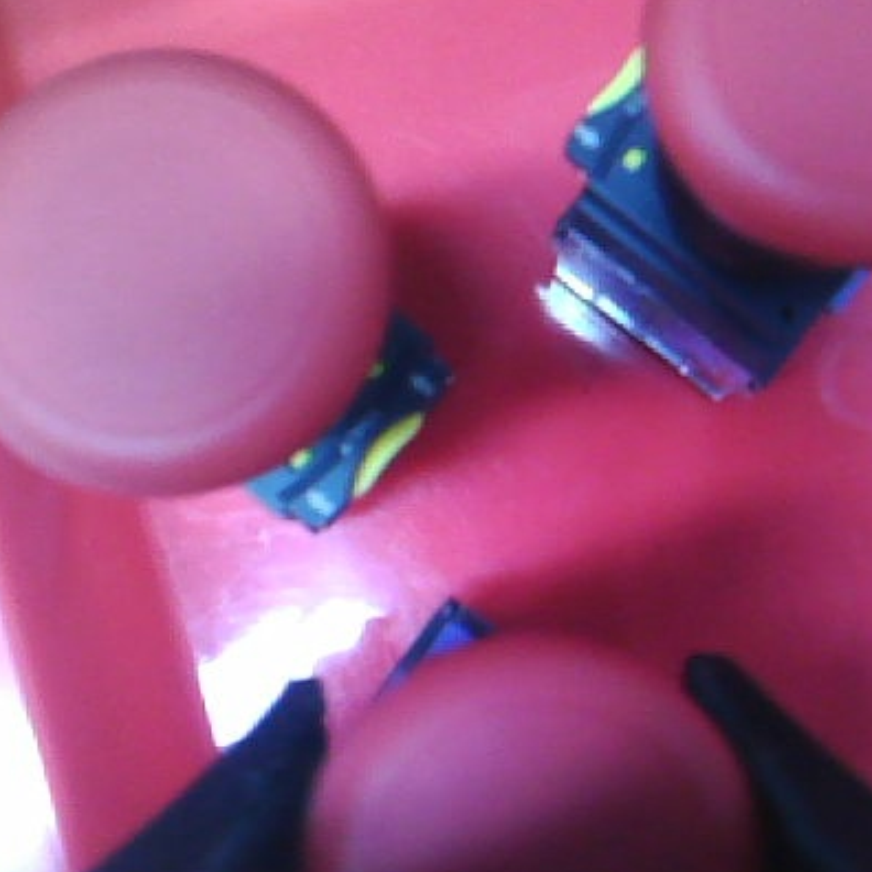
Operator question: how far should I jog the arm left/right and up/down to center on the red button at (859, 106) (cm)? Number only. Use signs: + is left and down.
[-2.8, -6.6]
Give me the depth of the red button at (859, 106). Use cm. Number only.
9.2
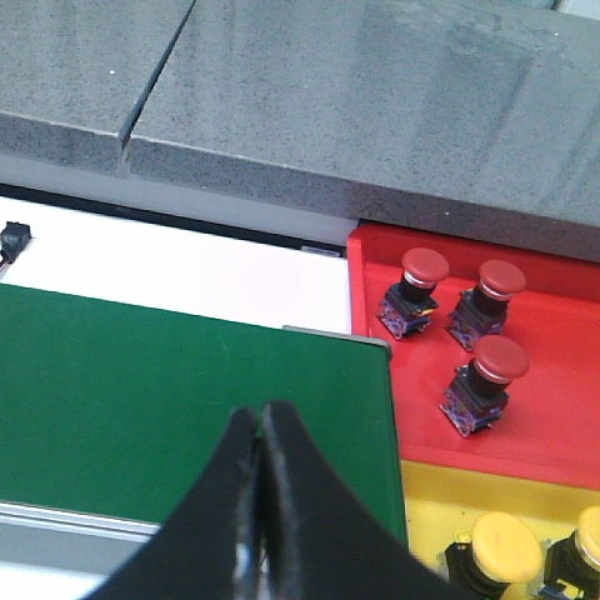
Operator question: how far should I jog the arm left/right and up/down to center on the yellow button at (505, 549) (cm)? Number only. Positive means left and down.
[-12.7, +17.4]
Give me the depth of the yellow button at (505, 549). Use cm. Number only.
32.8
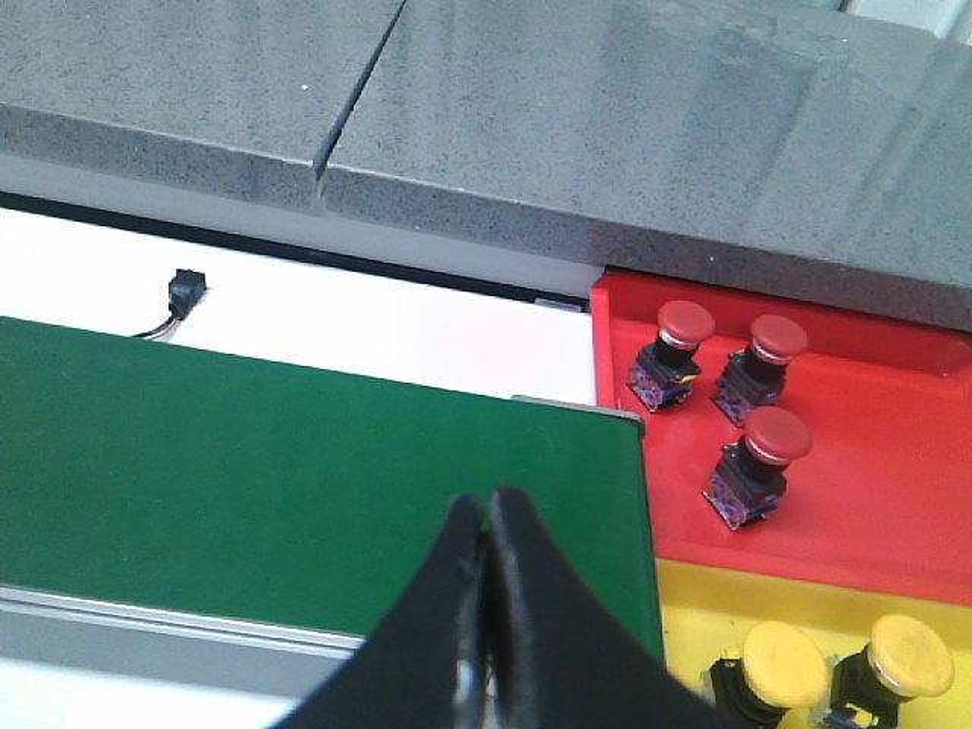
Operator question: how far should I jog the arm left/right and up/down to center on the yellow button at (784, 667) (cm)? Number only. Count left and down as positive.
[-12.7, +17.4]
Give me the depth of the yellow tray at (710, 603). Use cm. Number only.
42.3
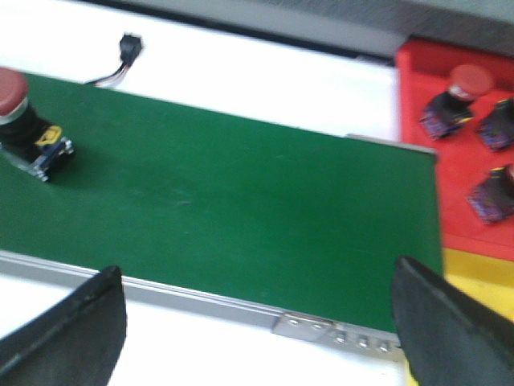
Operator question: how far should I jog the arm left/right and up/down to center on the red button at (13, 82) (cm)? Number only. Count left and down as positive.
[+14.0, -4.5]
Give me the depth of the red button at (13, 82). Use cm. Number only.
22.4
